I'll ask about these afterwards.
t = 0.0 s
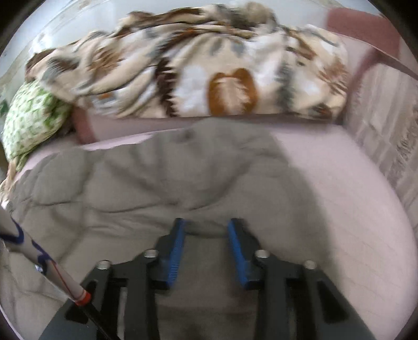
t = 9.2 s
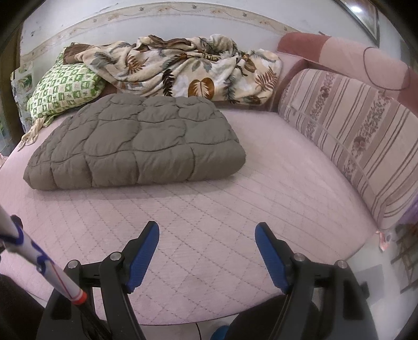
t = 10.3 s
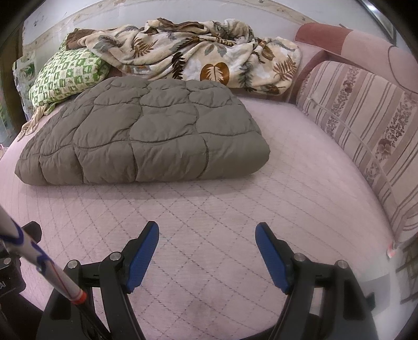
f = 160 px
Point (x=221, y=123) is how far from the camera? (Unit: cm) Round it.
24
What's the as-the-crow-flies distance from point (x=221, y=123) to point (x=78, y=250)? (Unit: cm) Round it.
28
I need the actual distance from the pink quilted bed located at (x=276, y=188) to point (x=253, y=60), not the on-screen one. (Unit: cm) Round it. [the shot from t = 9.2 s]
73
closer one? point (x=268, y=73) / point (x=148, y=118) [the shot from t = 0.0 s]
point (x=268, y=73)
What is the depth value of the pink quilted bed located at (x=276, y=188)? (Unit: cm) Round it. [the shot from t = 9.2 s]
33
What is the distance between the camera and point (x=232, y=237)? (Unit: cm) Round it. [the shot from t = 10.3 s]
20
